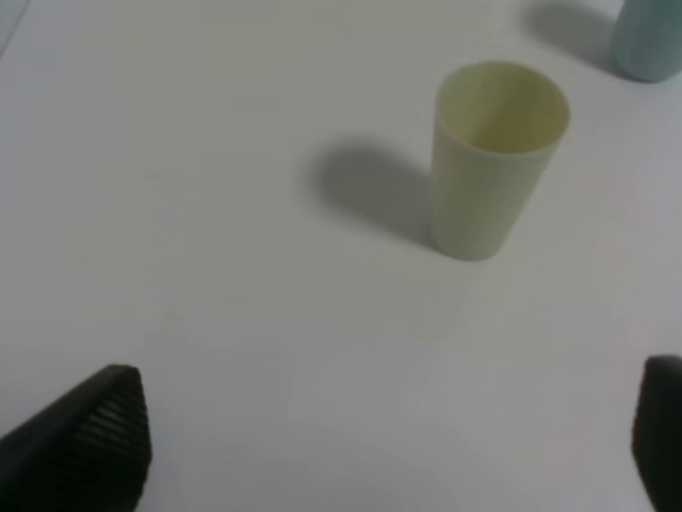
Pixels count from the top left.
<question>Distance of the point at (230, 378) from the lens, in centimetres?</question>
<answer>32.2</answer>
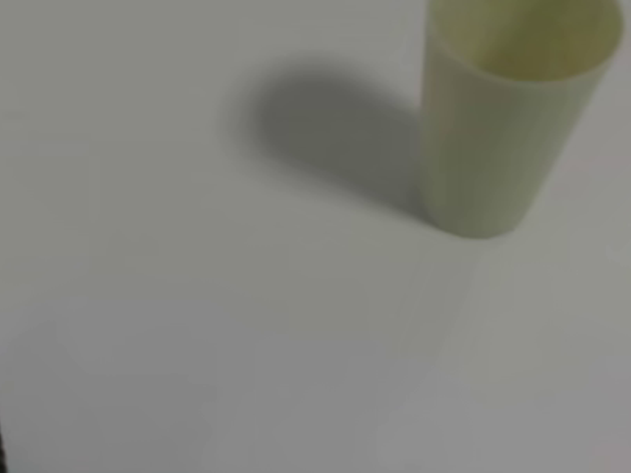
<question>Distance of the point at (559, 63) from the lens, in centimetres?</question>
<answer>31.5</answer>
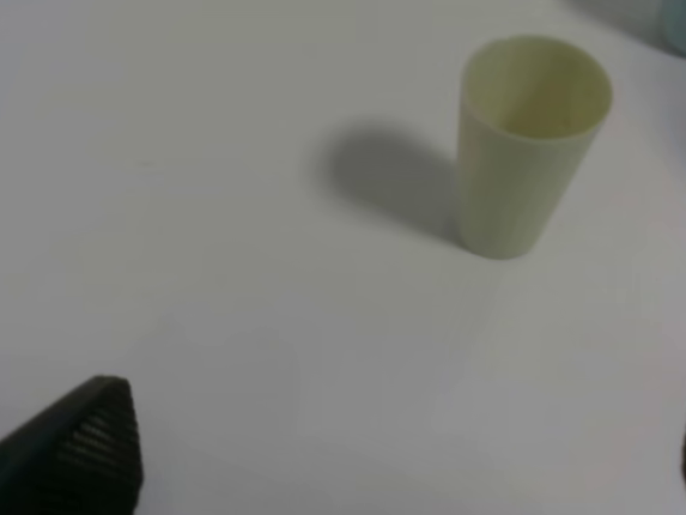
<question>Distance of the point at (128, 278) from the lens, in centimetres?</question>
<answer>36.0</answer>
